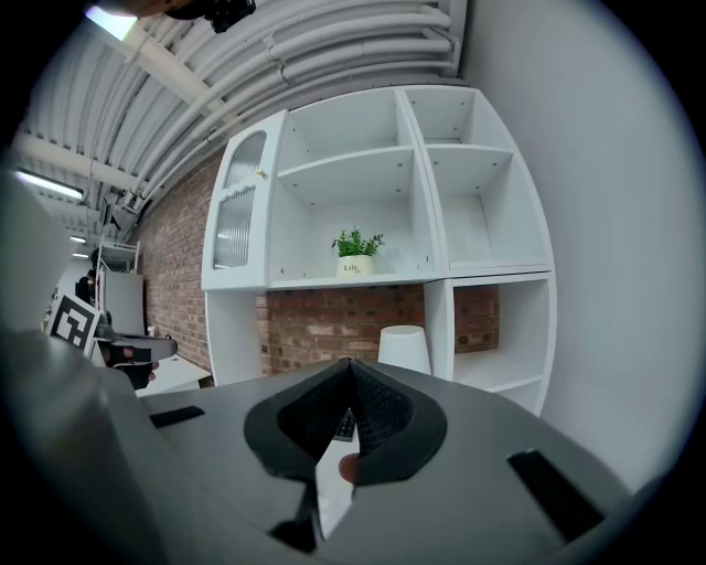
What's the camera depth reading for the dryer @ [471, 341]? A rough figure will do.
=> I don't see any dryer in this image.
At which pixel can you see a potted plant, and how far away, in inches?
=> [355, 252], 20 inches
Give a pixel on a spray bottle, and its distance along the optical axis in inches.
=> There isn't a spray bottle in this view.
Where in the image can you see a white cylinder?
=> [405, 347]
